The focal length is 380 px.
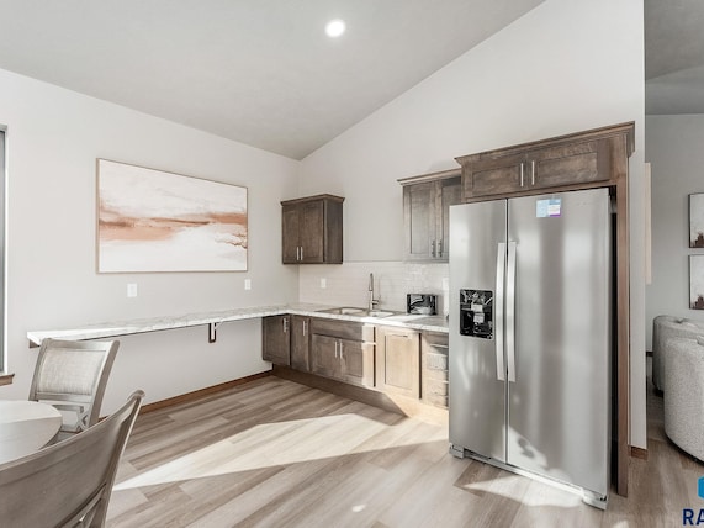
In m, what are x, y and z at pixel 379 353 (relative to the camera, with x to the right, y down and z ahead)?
(0.25, 0.84, 3.57)

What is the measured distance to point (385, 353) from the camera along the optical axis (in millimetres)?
3528

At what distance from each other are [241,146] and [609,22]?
359 centimetres

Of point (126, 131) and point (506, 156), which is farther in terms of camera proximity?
point (126, 131)

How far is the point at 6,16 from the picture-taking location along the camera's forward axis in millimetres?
2346

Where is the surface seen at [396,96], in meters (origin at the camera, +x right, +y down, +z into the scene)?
(0.48, -1.83, 4.18)

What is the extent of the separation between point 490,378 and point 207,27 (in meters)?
3.20

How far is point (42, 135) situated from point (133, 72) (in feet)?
2.84

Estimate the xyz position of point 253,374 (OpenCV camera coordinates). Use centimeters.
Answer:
(-118, 132, 453)

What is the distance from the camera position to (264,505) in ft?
7.29

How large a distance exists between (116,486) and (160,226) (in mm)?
2221

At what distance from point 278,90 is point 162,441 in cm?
324

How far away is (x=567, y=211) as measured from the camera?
2342 mm

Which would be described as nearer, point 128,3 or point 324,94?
point 128,3

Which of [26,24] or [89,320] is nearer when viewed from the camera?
[26,24]

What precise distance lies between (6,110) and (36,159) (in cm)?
37

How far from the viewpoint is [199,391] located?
3961mm

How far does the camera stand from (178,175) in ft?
12.4

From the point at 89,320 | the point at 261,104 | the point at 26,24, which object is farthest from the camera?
the point at 261,104

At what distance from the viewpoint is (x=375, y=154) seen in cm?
439

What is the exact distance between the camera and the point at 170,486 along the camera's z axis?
7.78 feet

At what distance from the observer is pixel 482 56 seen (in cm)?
363

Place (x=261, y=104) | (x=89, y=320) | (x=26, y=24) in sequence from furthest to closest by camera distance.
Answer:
(x=261, y=104) > (x=89, y=320) > (x=26, y=24)
